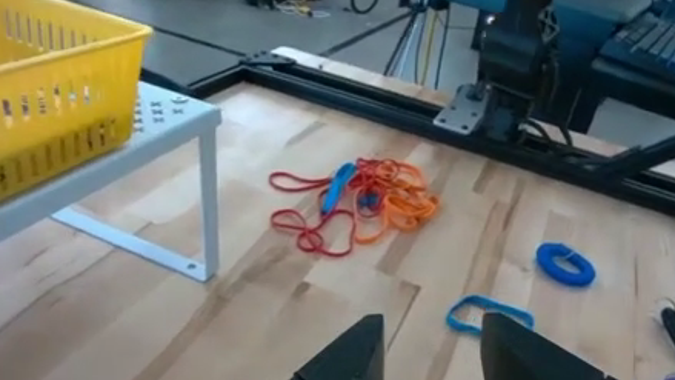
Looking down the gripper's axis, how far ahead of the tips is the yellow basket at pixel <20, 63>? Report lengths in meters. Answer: About 0.10 meters, forward only.
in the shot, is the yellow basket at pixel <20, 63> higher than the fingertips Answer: Yes.
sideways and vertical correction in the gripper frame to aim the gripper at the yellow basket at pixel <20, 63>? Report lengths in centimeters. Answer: Move the gripper 15 centimeters to the left and 6 centimeters up.
